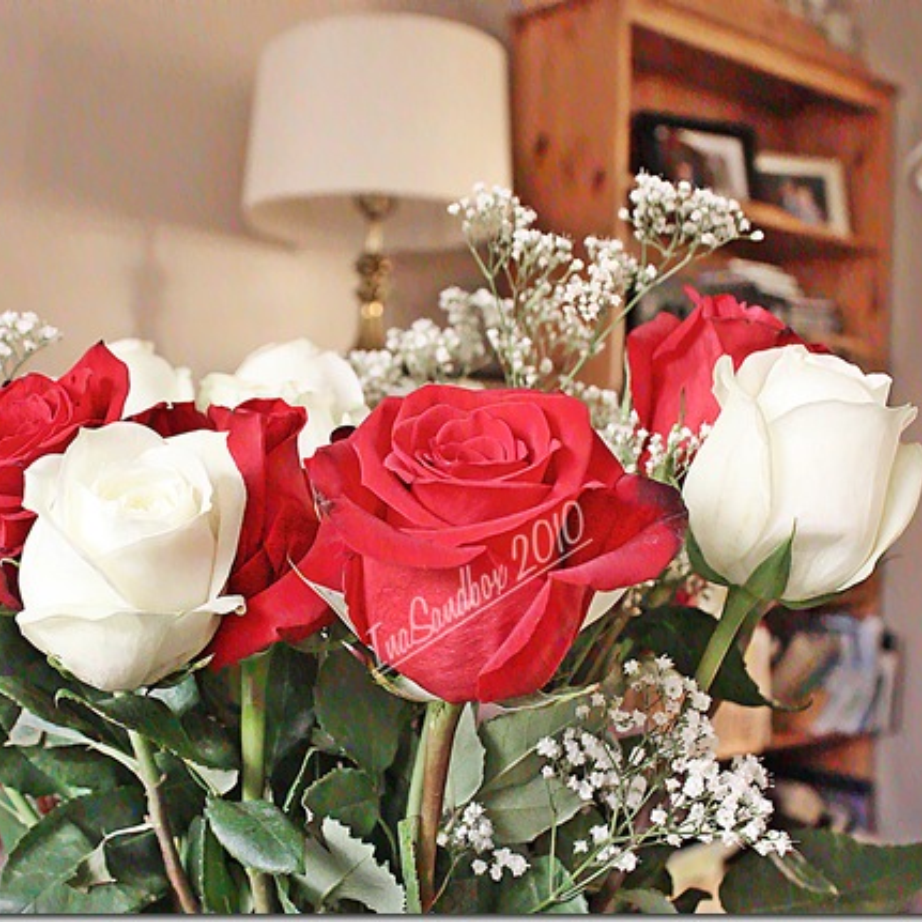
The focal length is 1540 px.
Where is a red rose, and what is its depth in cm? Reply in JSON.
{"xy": [484, 531], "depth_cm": 37.5}
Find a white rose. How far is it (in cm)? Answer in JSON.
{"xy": [129, 552], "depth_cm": 38.7}
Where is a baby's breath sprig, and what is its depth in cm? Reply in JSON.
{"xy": [653, 775], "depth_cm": 42.4}
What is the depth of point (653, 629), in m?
0.45
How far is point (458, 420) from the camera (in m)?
0.39
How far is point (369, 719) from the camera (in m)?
0.42
